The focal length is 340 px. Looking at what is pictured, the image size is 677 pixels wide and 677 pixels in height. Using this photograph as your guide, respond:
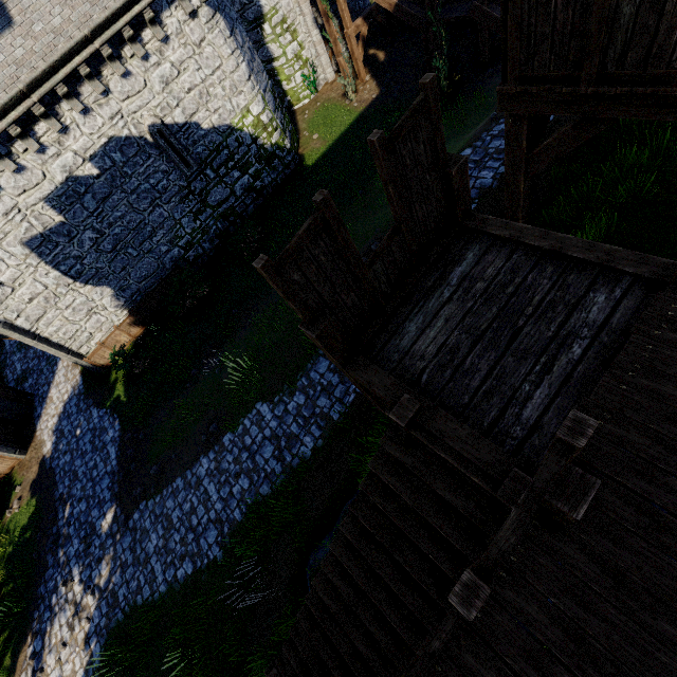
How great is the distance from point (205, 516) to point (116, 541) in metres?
4.20

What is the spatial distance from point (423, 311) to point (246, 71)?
15994 millimetres

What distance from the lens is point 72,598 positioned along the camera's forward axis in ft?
35.9

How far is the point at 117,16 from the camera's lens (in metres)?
11.2

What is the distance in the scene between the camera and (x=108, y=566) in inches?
432

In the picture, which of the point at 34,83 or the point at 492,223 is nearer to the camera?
the point at 492,223

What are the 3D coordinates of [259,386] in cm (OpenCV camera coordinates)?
(-246, 150, 1055)

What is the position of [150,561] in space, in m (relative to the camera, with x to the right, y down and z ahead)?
(-5.68, 6.74, 10.24)

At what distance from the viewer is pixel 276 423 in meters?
9.66

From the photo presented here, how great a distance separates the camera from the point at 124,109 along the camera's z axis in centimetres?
1265

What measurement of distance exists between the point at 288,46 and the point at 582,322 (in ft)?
76.2

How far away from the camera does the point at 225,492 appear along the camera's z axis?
9.73 m

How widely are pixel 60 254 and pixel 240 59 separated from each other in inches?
436

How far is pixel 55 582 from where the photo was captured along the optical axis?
1149 cm

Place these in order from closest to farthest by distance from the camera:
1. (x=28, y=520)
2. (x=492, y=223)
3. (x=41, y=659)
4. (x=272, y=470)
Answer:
1. (x=492, y=223)
2. (x=272, y=470)
3. (x=41, y=659)
4. (x=28, y=520)

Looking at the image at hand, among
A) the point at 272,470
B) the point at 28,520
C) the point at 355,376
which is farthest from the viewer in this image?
the point at 28,520

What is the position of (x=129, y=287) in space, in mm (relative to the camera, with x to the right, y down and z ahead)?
(-9571, -2350, 15508)

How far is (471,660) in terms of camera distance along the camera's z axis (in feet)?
9.99

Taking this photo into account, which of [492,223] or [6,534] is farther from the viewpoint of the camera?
[6,534]

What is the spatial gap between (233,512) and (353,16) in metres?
27.1

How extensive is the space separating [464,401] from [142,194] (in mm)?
15612

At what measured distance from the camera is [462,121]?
44.0ft

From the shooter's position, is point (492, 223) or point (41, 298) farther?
point (41, 298)
